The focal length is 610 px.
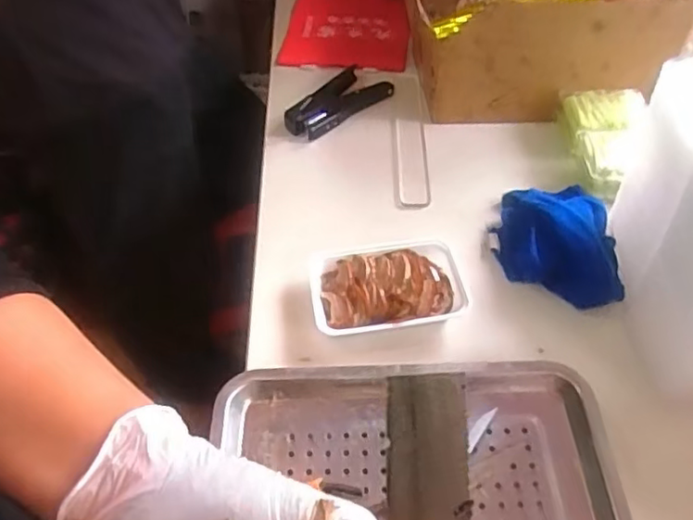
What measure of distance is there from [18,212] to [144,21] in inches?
18.94

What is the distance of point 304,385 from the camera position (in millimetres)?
567

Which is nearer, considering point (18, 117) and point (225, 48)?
point (18, 117)

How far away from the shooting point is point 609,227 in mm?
679

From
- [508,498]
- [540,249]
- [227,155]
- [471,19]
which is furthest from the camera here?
[227,155]

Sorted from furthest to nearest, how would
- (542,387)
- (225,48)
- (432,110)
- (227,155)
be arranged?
(225,48)
(227,155)
(432,110)
(542,387)

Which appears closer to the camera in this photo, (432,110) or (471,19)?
(471,19)

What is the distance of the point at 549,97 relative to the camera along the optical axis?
0.84 meters

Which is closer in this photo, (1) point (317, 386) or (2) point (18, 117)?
(1) point (317, 386)

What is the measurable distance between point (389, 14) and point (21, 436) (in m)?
0.93

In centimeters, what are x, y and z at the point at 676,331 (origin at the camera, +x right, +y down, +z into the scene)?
(31.1, 6.7, 56.2)

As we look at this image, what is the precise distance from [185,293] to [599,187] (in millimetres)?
939

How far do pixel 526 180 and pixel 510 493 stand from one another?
0.43 m

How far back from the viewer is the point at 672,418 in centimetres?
56.6

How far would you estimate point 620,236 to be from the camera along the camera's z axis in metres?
0.66

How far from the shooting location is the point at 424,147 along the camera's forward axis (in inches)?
32.98

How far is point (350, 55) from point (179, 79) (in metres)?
0.31

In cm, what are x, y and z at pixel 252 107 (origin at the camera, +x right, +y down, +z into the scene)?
(-16.1, -26.3, 105.4)

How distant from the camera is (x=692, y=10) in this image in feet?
2.40

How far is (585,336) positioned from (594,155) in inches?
9.05

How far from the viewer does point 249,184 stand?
1.16 m

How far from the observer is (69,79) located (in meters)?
0.81

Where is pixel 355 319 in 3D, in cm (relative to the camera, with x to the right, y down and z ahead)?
(1.0, 6.2, 64.2)
